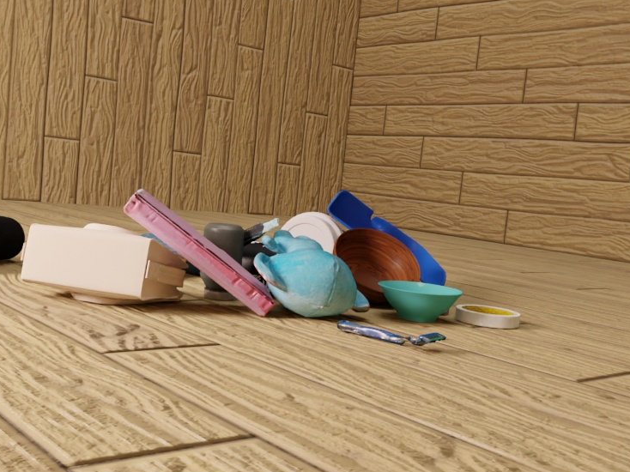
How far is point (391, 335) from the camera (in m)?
0.946
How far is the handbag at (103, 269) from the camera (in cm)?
107.8
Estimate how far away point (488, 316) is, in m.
1.162
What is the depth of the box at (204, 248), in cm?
105.0
